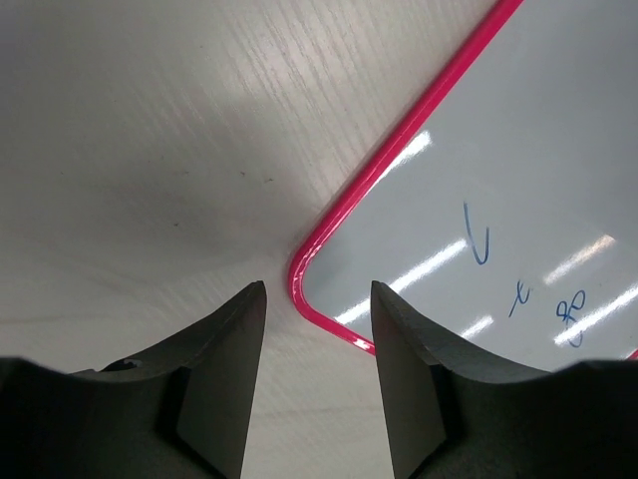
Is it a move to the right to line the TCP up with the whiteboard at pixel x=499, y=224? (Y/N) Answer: Y
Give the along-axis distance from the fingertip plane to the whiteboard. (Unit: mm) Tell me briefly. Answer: Something like 51 millimeters.
